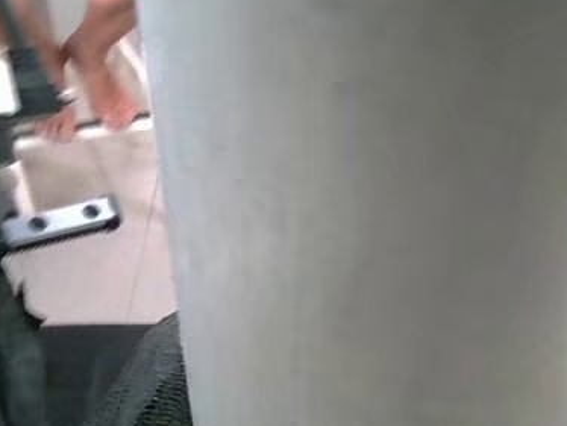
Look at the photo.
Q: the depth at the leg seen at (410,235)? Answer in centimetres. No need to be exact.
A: Seen from the camera, the leg seen at (410,235) lies at a depth of 5 centimetres.
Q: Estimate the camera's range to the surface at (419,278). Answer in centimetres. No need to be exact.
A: The camera sees the surface at (419,278) at a depth of 5 centimetres.
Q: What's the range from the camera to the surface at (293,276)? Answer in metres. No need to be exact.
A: The surface at (293,276) appears at a camera distance of 0.05 metres.
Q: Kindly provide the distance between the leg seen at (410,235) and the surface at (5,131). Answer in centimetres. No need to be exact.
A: The actual distance between the leg seen at (410,235) and the surface at (5,131) is close to 16 centimetres.
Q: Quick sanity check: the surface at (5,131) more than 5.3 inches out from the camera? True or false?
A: True.
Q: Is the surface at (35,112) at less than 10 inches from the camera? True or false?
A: True.
